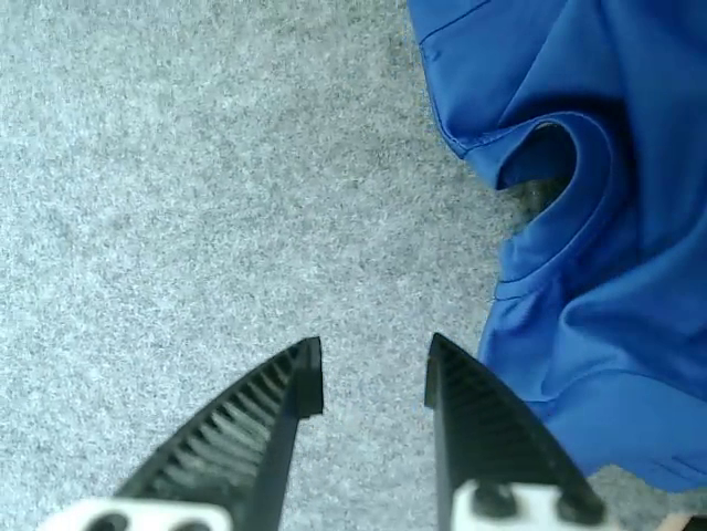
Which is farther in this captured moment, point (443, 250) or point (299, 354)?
point (443, 250)

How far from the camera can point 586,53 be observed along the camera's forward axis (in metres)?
0.186

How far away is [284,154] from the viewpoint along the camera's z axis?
0.261 m

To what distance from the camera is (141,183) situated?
29.4cm

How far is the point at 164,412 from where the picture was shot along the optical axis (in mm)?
308

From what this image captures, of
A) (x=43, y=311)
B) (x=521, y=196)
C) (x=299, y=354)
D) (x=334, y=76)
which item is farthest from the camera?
(x=43, y=311)

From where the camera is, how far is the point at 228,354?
0.288m

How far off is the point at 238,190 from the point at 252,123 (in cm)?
3.7

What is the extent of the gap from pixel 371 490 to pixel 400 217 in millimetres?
146

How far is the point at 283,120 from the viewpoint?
0.849 ft

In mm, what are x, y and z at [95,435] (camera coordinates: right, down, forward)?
(-168, 111, 330)

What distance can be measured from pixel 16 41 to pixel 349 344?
285 millimetres

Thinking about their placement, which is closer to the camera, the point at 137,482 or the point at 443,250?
the point at 137,482

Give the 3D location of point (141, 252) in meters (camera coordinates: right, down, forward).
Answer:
(-0.125, -0.008, 0.300)

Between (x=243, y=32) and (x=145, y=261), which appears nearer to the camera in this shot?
(x=243, y=32)

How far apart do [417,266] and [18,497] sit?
1.127 feet

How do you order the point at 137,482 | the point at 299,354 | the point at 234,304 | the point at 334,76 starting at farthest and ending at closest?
the point at 234,304 → the point at 334,76 → the point at 299,354 → the point at 137,482

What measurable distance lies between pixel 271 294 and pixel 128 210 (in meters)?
0.105

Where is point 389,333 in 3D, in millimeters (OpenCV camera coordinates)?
(19, 34, 254)

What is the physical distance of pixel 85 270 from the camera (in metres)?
0.316

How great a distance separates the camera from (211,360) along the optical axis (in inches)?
11.50

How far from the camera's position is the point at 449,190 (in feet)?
0.773

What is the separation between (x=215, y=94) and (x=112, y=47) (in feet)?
0.250
